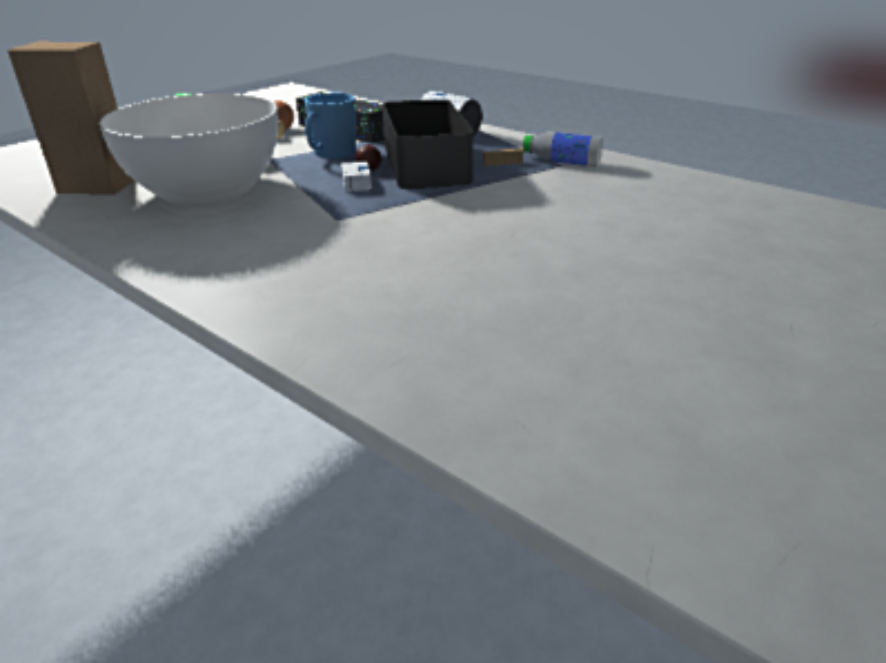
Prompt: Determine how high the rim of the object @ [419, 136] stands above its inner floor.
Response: 7.9 cm.

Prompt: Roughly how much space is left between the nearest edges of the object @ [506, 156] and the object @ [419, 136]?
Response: 3.2 cm.

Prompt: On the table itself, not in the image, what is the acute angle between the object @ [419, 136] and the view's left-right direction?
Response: 80°.

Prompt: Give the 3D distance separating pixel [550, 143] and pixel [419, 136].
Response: 24.2 cm.

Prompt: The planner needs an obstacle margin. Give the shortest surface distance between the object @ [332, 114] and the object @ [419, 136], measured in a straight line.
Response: 4.7 cm.

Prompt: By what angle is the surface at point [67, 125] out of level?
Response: 90°.

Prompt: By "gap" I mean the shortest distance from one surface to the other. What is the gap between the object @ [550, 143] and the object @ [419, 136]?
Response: 10.5 cm.

